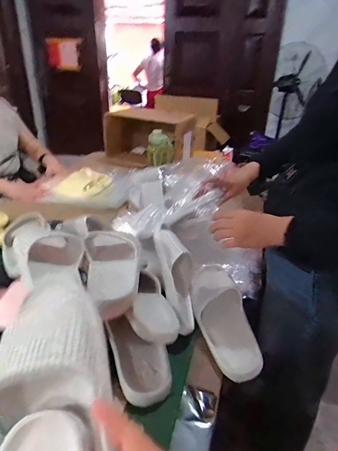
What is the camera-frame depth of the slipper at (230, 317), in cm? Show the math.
Edges: (204, 266), (244, 382)
Physical size across the view: about 25.0 cm
Apparent size = sqrt((244 - 204)^2 + (382 - 266)^2) = 123 px
Focal length: about 300 px
Depth = focal length * physical size / apparent size = 300 * 25.0 / 123 = 61.0 cm
